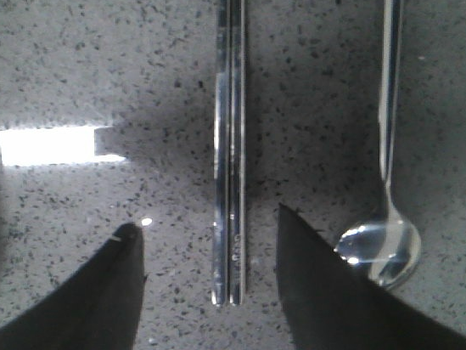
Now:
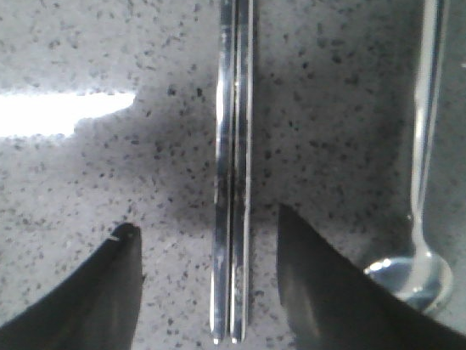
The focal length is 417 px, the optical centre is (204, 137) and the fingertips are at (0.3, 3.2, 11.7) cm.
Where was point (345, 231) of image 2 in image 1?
[327, 203]
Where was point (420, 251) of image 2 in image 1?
[392, 219]
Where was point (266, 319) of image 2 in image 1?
[261, 286]
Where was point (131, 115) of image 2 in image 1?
[143, 106]
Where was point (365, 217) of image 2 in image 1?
[344, 191]
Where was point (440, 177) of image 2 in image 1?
[405, 154]
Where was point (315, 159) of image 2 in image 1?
[299, 140]
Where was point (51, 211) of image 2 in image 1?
[74, 190]
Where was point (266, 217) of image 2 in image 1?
[259, 192]
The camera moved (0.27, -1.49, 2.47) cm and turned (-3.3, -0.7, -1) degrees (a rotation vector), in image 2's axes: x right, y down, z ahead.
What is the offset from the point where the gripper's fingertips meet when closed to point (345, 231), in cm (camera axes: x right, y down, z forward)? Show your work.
Match in image 1: (327, 203)
Lens distortion: small
With the camera's turn undone = (327, 203) rotated by (3.3, 0.7, 1) degrees = (331, 181)
Disparity in y = 181 - 231 = -50 px
Pixels from centre = 181 - 137 = 44 px
Depth = (focal length · move down - pixels from centre · move ahead) / disparity = (417 · (-1.49) - 44 · 2.47) / (-50) = (-621.33 - 108.68) / (-50) = -730.01 / (-50) = 14.6 cm
Right of the camera = (x - centre x) · depth / focal length = (345 - 204) · 14.6 / 417 = 4.9 cm
Down from the camera = (y - centre y) · depth / focal length = (231 - 137) · 14.6 / 417 = 3.3 cm
Offset = (right, down, depth) - fingertips = (4.9, 3.3, 14.6) - (0.3, 3.2, 11.7) = (4.6, 0.1, 2.9) cm
Between the fingers? no
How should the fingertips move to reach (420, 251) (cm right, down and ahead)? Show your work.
Match in image 1: (392, 219)
Lens distortion: small
With the camera's turn undone = (392, 219) rotated by (3.3, 0.7, 1) degrees = (395, 198)
Disparity in y = 198 - 251 = -53 px
Pixels from centre = 198 - 137 = 61 px
Depth = (focal length · move down - pixels from centre · move ahead) / disparity = (417 · (-1.49) - 61 · 2.47) / (-53) = (-621.33 - 150.67) / (-53) = -772 / (-53) = 14.6 cm
Right of the camera = (x - centre x) · depth / focal length = (420 - 204) · 14.6 / 417 = 7.6 cm
Down from the camera = (y - centre y) · depth / focal length = (251 - 137) · 14.6 / 417 = 4.0 cm
Offset = (right, down, depth) - fingertips = (7.6, 4.0, 14.6) - (0.3, 3.2, 11.7) = (7.3, 0.8, 2.9) cm
Between the fingers? no
